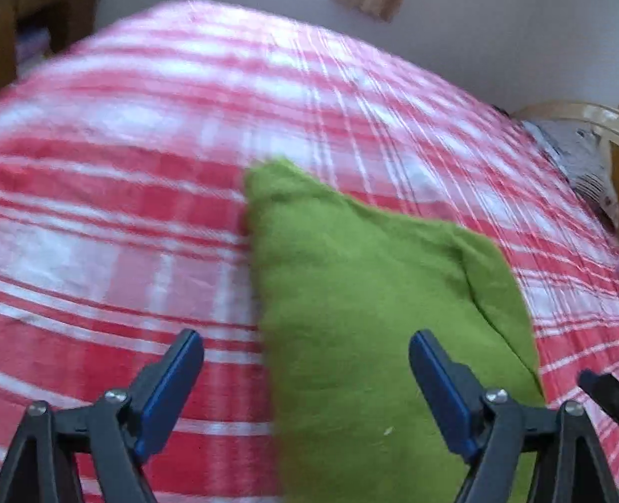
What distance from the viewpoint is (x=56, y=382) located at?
0.334ft

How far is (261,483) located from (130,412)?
89mm

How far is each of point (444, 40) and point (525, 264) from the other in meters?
1.931

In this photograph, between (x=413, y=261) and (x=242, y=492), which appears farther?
(x=413, y=261)

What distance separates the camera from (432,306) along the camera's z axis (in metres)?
0.174

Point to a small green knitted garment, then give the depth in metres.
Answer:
(362,311), 0.146 metres

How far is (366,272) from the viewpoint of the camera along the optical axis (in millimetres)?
169

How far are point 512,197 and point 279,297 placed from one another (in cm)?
49.1

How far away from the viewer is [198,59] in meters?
0.378

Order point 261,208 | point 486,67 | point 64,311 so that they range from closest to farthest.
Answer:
point 64,311
point 261,208
point 486,67

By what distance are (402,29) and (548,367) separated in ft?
6.583

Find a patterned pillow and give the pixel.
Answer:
(582, 160)

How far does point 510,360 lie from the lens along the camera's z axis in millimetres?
157

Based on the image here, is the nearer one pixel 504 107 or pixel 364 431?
pixel 364 431

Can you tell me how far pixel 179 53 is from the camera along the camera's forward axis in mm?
378

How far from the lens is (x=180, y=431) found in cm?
11.7

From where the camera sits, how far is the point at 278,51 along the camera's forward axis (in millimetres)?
515

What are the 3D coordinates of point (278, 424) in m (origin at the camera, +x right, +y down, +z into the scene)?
(-0.013, 0.075, 0.116)

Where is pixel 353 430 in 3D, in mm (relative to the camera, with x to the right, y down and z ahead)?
(18, 73, 108)
